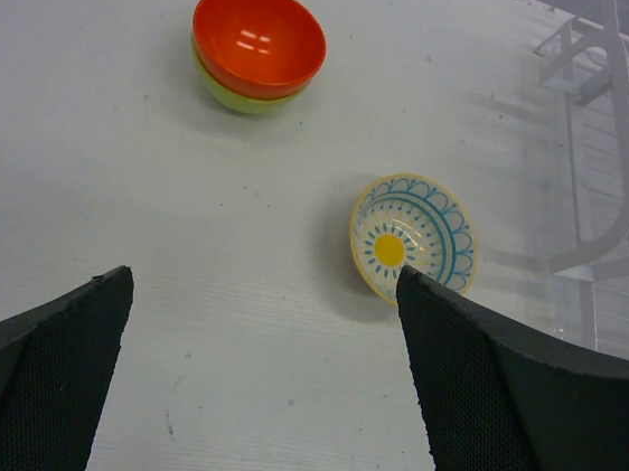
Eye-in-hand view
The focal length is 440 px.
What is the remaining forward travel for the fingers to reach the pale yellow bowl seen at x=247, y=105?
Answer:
Approximately 243 mm.
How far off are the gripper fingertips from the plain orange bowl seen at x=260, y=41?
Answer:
Approximately 312 mm.
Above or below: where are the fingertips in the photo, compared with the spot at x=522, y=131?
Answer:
Below.
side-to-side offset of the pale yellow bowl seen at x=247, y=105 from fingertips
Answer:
Left: 21 mm.
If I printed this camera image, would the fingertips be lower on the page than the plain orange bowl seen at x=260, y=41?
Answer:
Yes.
